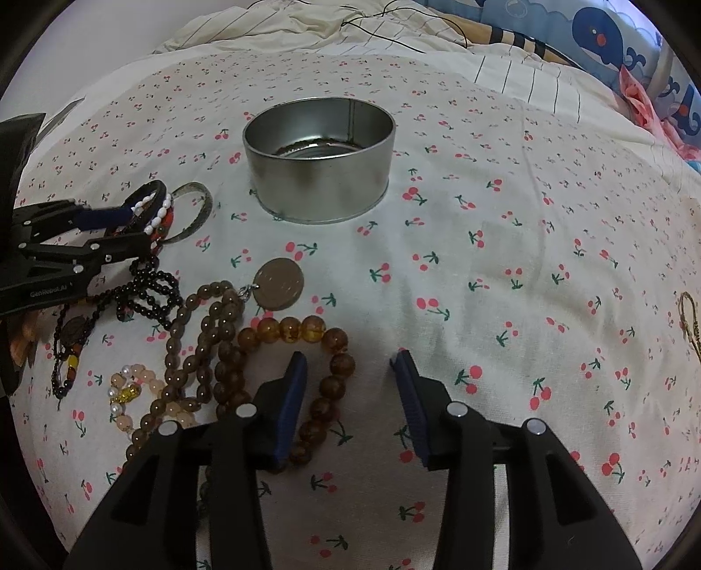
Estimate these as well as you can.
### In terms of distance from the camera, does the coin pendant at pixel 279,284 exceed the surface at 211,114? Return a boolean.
False

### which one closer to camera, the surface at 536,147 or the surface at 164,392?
The surface at 164,392

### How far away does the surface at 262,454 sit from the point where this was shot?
Roughly 5.8 cm

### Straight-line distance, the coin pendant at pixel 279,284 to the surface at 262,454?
Roughly 9.1 cm

